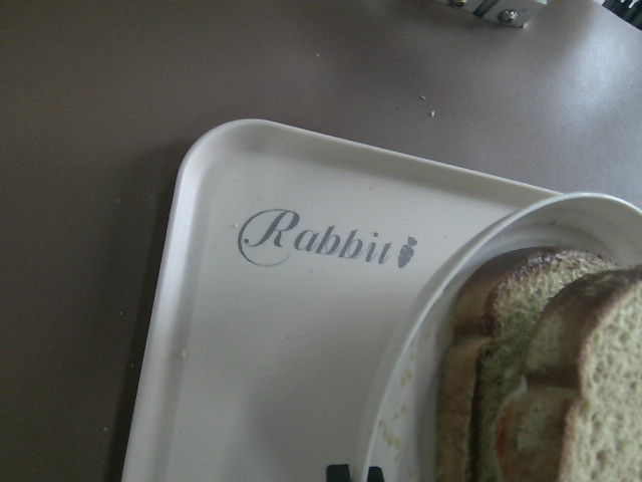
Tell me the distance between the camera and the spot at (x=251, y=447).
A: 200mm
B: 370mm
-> A
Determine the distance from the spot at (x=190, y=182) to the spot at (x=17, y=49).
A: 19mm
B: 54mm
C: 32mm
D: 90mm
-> D
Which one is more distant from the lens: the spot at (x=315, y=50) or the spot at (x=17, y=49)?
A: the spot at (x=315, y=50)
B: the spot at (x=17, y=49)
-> A
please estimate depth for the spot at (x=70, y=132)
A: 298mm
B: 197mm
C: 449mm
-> B
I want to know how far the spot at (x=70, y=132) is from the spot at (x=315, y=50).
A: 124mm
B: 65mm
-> A
